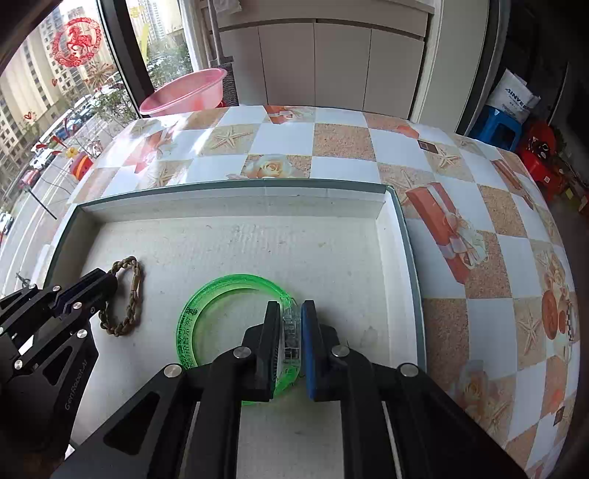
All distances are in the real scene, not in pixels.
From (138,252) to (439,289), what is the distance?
0.235 meters

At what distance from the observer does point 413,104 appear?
3.198 feet

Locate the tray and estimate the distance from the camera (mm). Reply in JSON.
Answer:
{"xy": [409, 258], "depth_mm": 113}

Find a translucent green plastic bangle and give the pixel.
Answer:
[203, 303]

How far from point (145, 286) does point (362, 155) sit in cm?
22.5

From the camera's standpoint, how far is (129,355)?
0.386 ft

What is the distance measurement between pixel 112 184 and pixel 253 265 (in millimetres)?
230

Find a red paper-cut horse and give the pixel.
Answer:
(75, 42)

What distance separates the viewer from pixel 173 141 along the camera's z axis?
9.54 inches

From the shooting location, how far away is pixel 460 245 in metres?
0.149

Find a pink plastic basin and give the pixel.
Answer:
(183, 92)

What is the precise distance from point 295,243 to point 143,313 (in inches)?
4.72

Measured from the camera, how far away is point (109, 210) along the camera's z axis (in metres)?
0.162

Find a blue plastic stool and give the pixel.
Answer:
(497, 127)

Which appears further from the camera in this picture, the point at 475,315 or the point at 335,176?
the point at 335,176

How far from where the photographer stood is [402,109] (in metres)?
1.035

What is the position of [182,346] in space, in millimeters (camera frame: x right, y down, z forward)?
(-62, 55, 113)

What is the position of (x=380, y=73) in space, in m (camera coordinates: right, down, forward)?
(0.495, -0.960, 0.864)

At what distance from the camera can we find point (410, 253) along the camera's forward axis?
0.113m

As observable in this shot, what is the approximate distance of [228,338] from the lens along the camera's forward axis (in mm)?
125

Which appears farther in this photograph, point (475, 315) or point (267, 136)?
point (267, 136)

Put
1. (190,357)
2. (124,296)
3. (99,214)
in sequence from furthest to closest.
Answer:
(99,214) > (124,296) > (190,357)
